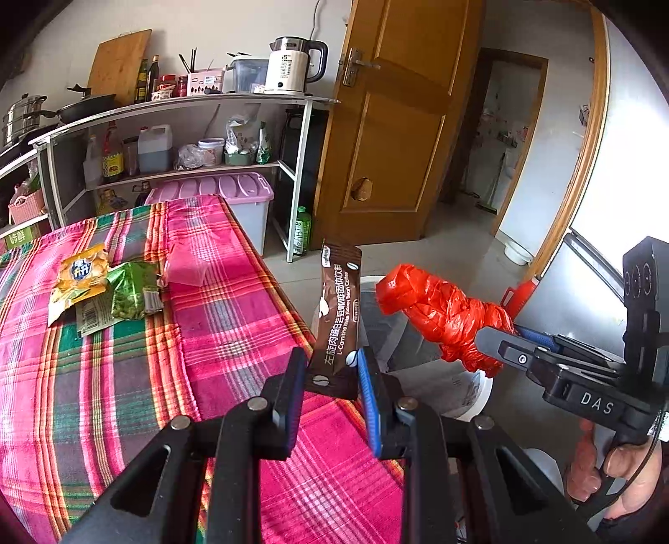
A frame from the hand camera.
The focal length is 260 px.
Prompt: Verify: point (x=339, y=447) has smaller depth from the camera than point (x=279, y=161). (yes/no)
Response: Yes.

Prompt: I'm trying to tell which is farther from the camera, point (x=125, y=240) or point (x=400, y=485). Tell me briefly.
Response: Point (x=125, y=240), by depth.

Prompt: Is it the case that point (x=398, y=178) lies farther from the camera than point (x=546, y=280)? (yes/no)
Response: Yes.

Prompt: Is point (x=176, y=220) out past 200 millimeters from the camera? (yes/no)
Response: Yes.

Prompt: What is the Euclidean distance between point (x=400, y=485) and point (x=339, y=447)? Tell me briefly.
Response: About 51 millimeters, straight-line.

